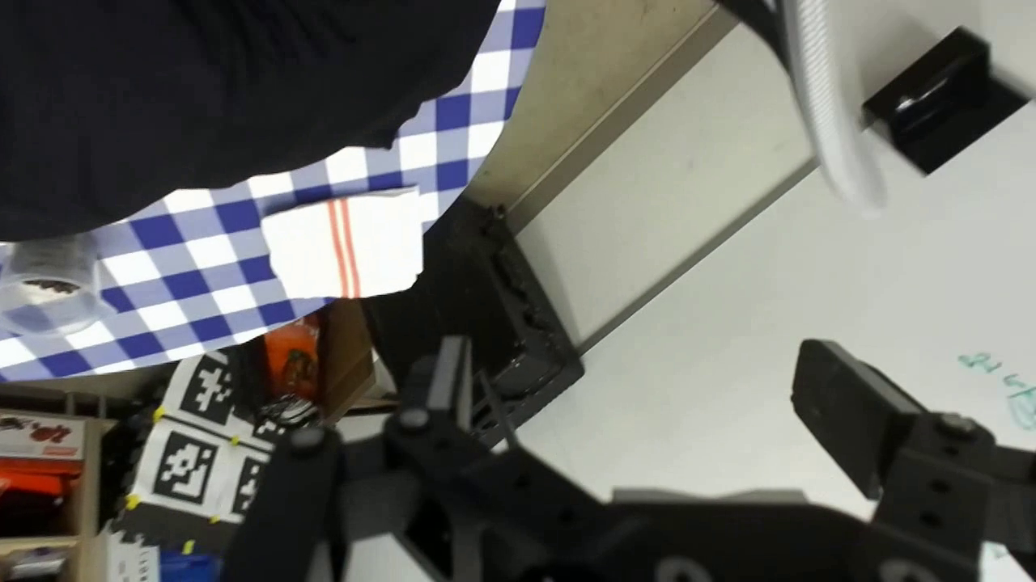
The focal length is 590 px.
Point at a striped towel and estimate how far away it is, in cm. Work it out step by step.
Location: (343, 243)
Opposite edges: (271, 261), (422, 235)
Span in pixels = √((422 - 271)² + (261 - 235)²) = 153 px
True span ≈ 17.8 cm
Depth = focal length × true span / span in pixels = 590 × 17.8 / 153 = 68.6 cm
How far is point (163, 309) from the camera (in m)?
0.705
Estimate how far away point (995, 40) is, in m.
1.118
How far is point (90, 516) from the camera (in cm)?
153.4
